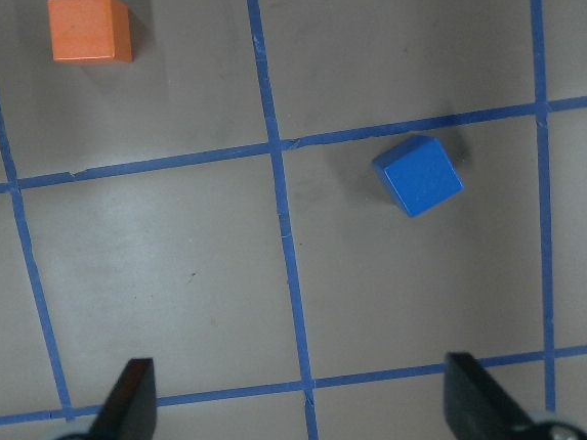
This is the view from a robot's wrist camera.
width of the blue block seen at (417, 173) (m) ... 0.052
